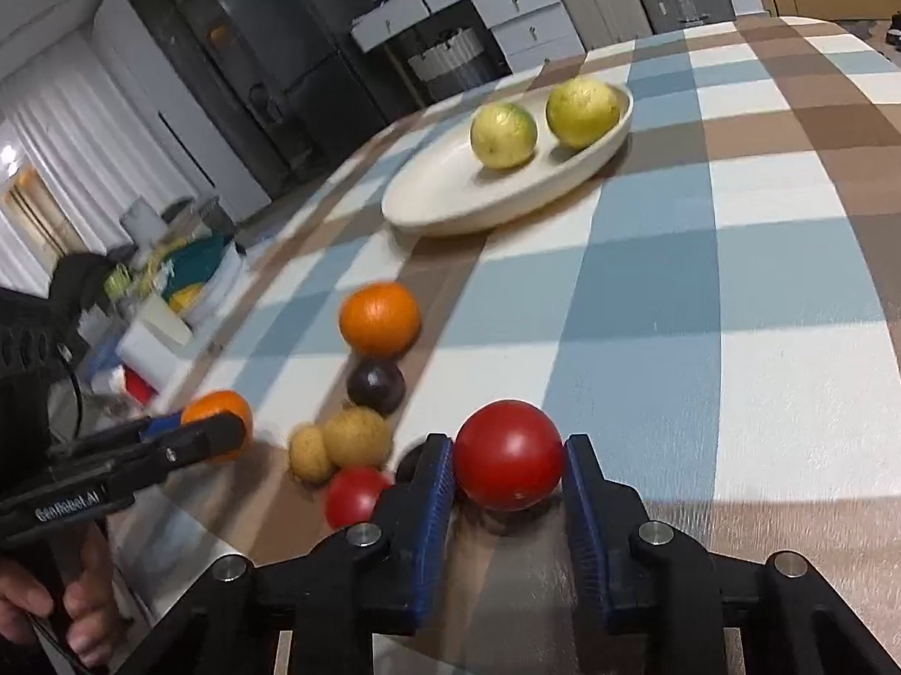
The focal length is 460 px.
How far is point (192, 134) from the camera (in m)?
2.51
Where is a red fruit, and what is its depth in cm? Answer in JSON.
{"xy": [509, 455], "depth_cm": 11.5}
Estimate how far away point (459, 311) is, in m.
0.23
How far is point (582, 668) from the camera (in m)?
0.10
